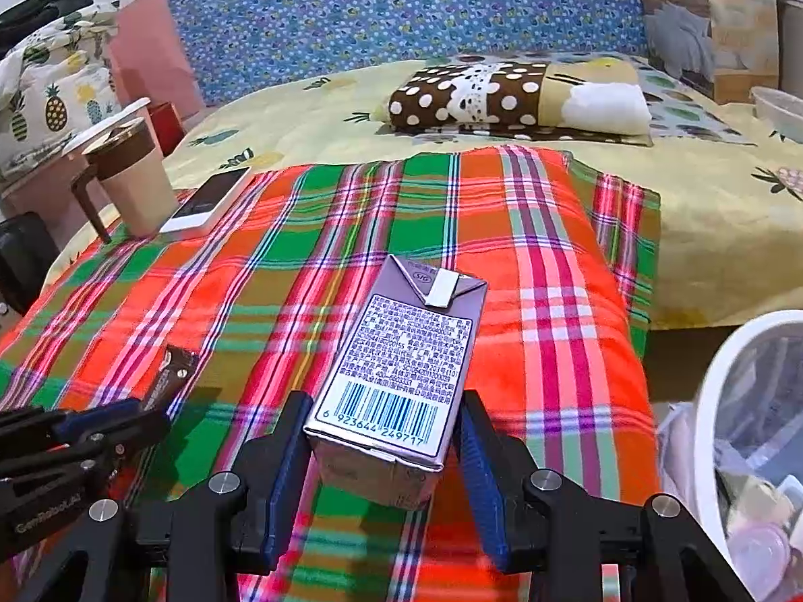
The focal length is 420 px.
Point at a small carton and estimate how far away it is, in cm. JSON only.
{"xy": [382, 420], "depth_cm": 10.3}
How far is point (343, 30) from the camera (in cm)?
116.9
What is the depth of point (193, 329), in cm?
28.9
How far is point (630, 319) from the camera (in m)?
0.359
